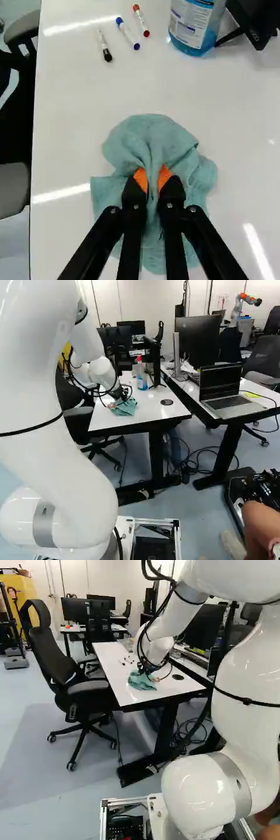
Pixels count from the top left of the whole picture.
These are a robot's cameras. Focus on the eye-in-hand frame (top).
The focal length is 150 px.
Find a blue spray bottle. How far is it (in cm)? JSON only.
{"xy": [194, 21], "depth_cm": 27.6}
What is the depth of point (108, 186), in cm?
17.0
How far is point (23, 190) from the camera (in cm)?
24.9
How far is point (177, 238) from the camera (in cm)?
10.1
